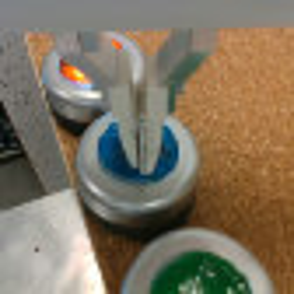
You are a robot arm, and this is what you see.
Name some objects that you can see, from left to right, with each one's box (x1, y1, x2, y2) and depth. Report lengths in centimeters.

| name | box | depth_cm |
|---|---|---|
| metal plate | [0, 189, 105, 294] | 62.0 |
| metal plate | [0, 32, 70, 192] | 114.3 |
| orange button light | [60, 38, 122, 84] | 22.2 |
| blue button light | [98, 122, 178, 186] | 18.4 |
| green button light | [150, 252, 252, 294] | 15.3 |

